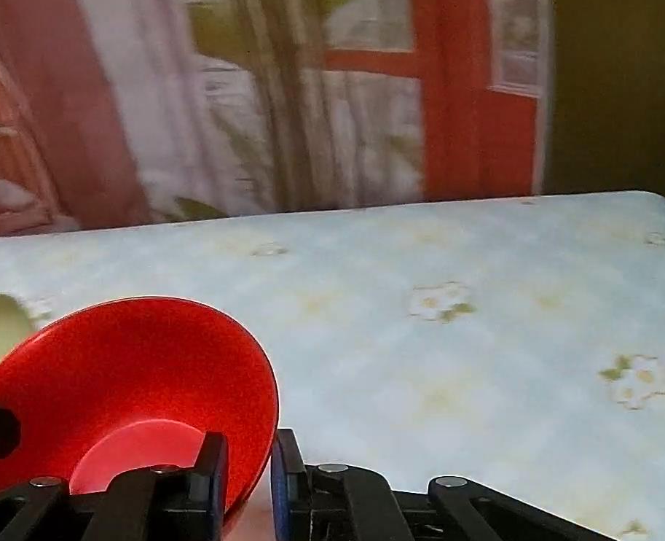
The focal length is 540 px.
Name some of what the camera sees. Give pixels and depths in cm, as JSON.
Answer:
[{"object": "pale flowered cloth", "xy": [491, 362], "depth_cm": 31.0}]

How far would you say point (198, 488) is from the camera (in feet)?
0.296

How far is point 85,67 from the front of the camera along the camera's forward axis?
0.465m

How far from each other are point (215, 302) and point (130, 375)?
7.78 inches

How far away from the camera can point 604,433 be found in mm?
260

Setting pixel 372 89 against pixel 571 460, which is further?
pixel 372 89

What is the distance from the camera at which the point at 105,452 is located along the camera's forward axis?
0.175m

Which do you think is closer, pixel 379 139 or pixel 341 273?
pixel 341 273

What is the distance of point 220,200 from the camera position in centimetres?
55.2

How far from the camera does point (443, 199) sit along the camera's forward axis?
1.601 feet

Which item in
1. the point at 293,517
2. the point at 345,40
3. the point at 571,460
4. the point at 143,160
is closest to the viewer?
the point at 293,517

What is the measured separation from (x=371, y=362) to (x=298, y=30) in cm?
27.5

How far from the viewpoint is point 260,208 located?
0.549 meters

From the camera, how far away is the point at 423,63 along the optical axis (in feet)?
1.385

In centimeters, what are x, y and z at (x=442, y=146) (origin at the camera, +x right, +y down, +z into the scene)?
(9.7, -10.7, 46.3)

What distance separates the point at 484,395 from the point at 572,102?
28.3 cm

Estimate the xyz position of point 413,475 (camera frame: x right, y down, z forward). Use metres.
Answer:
(0.043, 0.101, 0.258)

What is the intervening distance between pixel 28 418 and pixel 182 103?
1.254 feet
